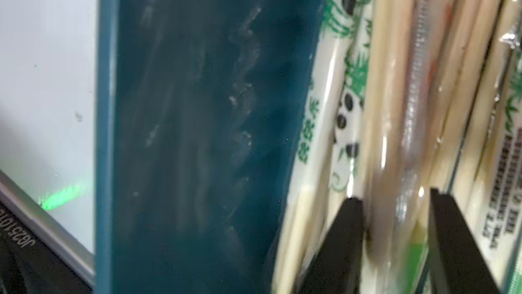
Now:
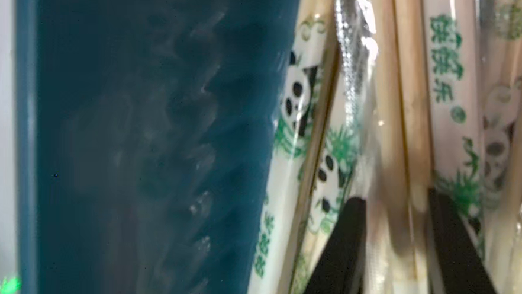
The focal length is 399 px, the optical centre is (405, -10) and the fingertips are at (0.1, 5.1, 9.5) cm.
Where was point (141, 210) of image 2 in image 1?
[186, 99]
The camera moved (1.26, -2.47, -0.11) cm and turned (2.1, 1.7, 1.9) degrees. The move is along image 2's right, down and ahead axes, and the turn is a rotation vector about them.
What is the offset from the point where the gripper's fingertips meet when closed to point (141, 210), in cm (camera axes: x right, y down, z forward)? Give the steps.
In image 1: (186, 99)
Lens distortion: small, but non-square pixels can throw off triangulation
Depth ≈ 10.3 cm
Right of the camera ≈ -6.8 cm
Down from the camera ≈ 5.3 cm
From the fingertips = (right, down, depth) - fingertips = (-6.8, 5.3, 10.3) - (0.1, 5.1, 9.5) = (-6.9, 0.2, 0.8) cm
Between the fingers? no
